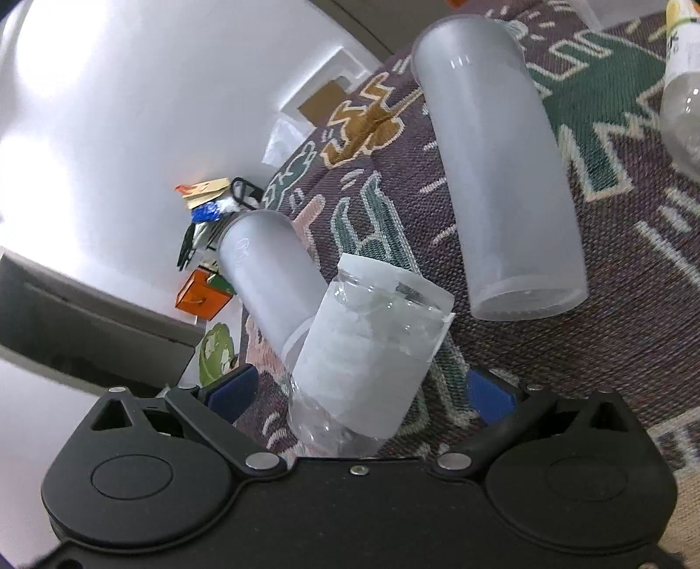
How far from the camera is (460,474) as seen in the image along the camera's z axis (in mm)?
52

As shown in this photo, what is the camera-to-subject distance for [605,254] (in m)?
0.131

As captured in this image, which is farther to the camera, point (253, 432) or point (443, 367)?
point (253, 432)

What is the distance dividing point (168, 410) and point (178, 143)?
1870 millimetres

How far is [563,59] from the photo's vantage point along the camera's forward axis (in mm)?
173

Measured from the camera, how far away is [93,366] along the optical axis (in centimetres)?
223.3

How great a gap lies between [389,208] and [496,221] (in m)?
0.141

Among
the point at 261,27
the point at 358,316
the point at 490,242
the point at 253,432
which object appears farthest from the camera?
the point at 261,27

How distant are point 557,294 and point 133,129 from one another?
197.9cm

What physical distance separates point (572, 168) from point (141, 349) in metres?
3.068

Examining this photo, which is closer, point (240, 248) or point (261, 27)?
point (240, 248)

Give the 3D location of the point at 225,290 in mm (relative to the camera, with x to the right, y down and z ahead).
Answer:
(-942, 6, 2187)

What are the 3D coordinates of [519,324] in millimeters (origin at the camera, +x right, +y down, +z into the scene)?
(84, 18, 155)

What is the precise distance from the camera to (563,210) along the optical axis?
0.383ft

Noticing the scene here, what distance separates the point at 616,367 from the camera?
112mm

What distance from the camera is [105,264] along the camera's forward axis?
1981 mm

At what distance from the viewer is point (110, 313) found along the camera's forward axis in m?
2.060

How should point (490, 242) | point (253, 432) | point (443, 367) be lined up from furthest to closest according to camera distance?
point (253, 432) → point (443, 367) → point (490, 242)

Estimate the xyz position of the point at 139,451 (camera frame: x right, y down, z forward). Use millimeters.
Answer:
(-46, 34, 51)

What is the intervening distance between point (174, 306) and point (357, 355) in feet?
9.056

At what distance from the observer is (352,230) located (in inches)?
11.01

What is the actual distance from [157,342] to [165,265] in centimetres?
74.6
